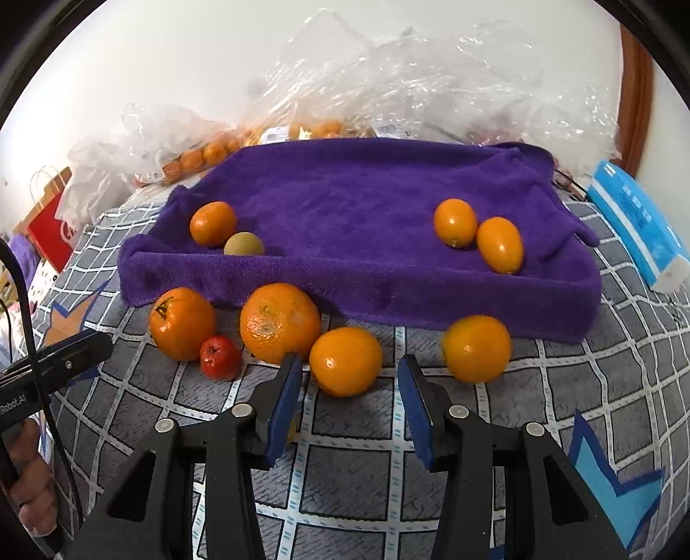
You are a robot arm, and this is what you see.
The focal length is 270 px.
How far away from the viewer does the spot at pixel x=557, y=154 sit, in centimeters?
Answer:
Close to 26.6 centimeters.
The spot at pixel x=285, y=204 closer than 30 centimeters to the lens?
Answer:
yes
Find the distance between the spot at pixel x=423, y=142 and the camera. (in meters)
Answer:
It's roughly 0.254 meters from the lens.
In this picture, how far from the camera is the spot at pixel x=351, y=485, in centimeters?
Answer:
I'd say 8.7 centimeters.
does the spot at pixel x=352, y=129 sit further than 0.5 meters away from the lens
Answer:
no
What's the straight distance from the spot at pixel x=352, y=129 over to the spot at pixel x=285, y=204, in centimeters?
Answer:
About 15.4 centimeters apart.
